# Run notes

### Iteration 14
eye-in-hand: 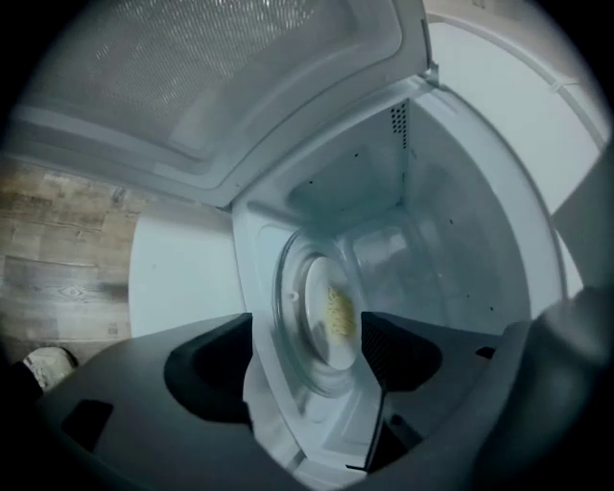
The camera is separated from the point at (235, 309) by 142 mm.
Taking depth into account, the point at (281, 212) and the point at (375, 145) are 137 mm apart.

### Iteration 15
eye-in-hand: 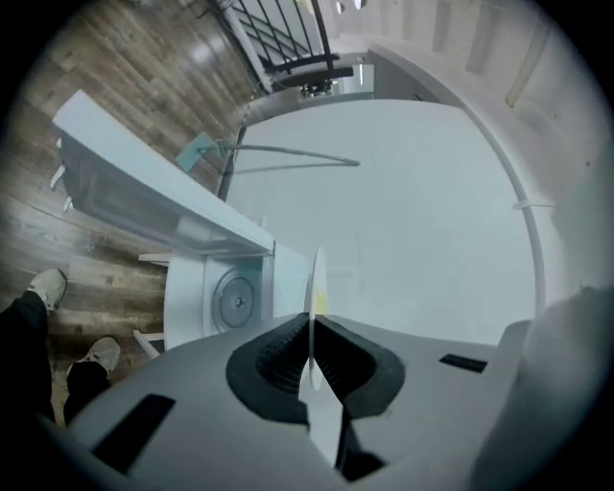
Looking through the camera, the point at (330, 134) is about 798 mm away.
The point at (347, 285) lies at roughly 561 mm from the camera.
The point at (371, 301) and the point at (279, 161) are 927 mm apart.
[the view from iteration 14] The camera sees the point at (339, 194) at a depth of 215 mm.
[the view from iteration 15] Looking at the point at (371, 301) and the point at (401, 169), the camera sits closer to the point at (371, 301).
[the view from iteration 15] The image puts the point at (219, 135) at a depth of 863 mm.
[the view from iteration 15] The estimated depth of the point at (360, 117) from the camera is 785 mm.
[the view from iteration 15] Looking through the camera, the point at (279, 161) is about 838 mm away.
